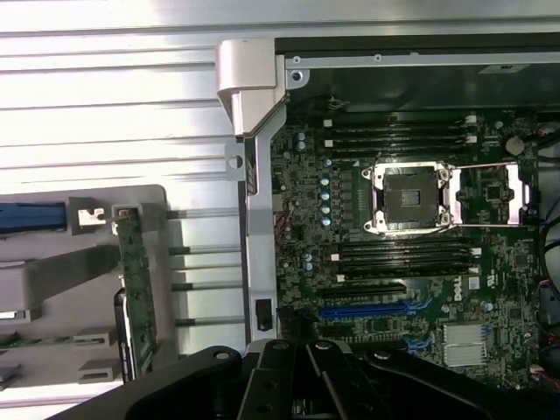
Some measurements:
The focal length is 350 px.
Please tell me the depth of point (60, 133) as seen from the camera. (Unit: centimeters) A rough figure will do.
around 37cm
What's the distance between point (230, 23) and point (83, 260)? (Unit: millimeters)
around 286mm
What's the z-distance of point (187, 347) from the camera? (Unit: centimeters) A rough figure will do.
around 38cm
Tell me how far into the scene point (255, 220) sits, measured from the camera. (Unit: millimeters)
around 217mm
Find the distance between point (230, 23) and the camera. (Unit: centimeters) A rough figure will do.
around 37cm
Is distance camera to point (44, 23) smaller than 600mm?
yes
